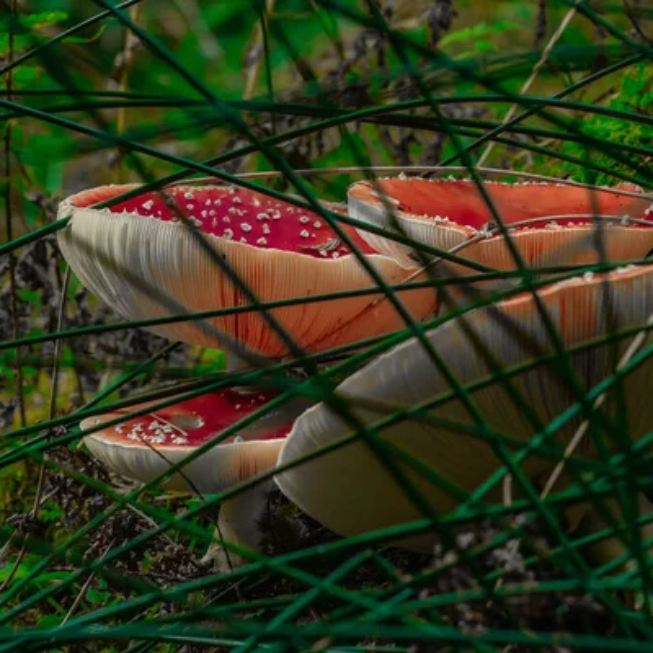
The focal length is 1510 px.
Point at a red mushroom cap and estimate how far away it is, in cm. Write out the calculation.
Position in the image: (248, 248)
Opposite edges: (62, 232), (431, 307)
Apparent size = sqrt((431 - 62)^2 + (307 - 232)^2) = 377 px
Actual size ≈ 12.8 cm
Distance = focal length * actual size / apparent size = 1510 * 12.8 / 377 = 51.3 cm
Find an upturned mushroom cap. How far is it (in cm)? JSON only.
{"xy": [546, 392], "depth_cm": 39.4}
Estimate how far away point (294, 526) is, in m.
0.516
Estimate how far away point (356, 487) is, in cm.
41.2
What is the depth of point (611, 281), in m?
0.374
